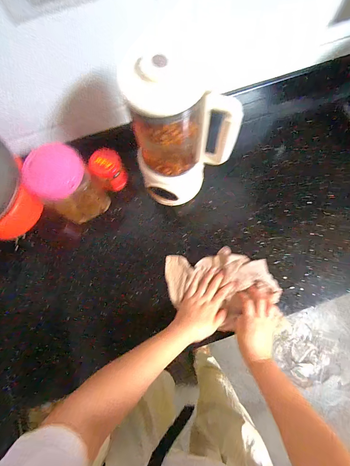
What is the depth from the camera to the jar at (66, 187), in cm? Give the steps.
Opposite edges: (35, 148), (88, 221)
True size parallel to the image plane: about 19.6 cm
Size in the image = sqrt((88 - 35)^2 + (221 - 148)^2) = 90 px
Focal length: about 230 px
Distance from the camera = focal length * true size / size in the image = 230 * 19.6 / 90 = 50.1 cm
